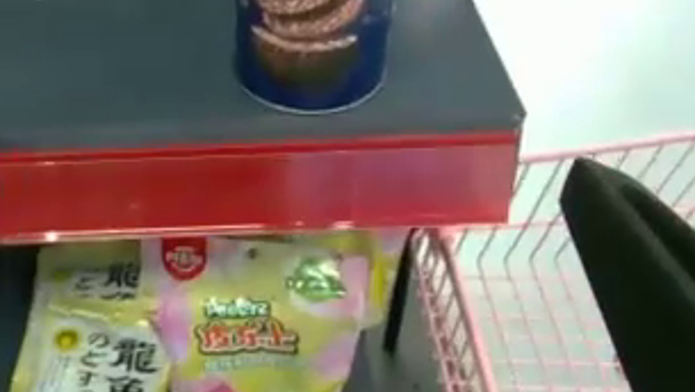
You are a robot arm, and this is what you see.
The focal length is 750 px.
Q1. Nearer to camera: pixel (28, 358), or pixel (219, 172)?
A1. pixel (219, 172)

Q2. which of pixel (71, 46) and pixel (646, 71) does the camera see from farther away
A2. pixel (646, 71)

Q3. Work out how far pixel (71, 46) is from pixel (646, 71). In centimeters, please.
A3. 192.5

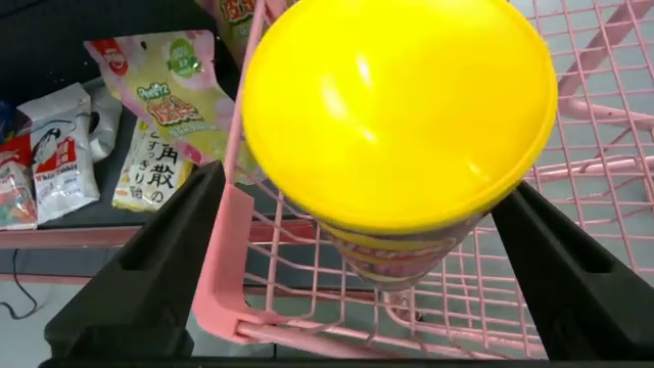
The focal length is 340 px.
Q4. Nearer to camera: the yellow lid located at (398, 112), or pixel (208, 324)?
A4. yellow lid located at (398, 112)

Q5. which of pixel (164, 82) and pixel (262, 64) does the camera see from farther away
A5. pixel (164, 82)

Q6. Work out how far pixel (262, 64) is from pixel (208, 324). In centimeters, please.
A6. 13.2

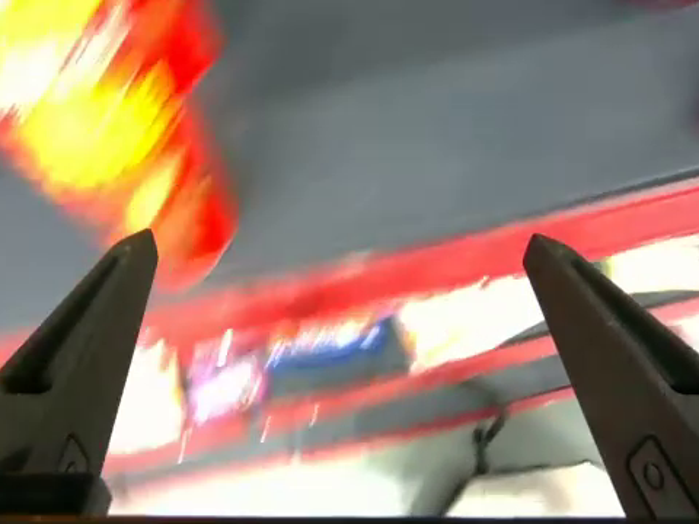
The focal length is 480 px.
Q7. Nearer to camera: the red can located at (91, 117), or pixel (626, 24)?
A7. red can located at (91, 117)

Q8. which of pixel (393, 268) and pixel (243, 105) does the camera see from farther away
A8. pixel (243, 105)

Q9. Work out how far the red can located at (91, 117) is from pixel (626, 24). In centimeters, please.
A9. 38.2

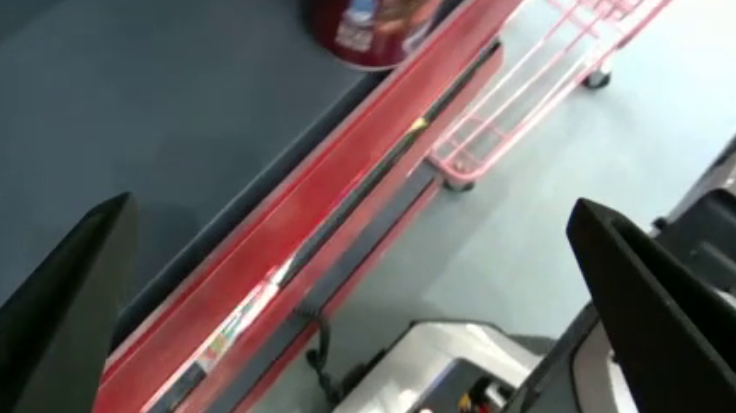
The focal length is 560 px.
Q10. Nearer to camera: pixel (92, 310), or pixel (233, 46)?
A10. pixel (92, 310)

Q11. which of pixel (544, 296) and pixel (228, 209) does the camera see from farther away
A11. pixel (544, 296)

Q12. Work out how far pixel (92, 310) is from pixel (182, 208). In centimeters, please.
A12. 15.4

